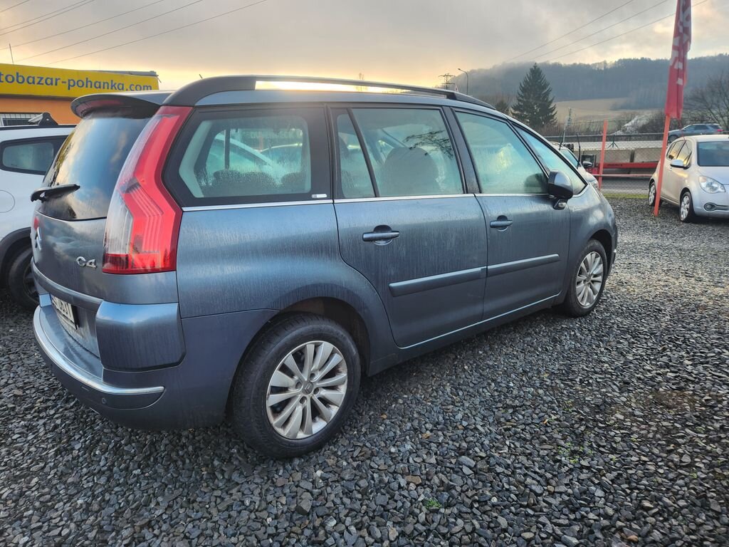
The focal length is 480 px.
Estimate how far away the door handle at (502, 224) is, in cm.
294.8
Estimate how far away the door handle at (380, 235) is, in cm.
232.8
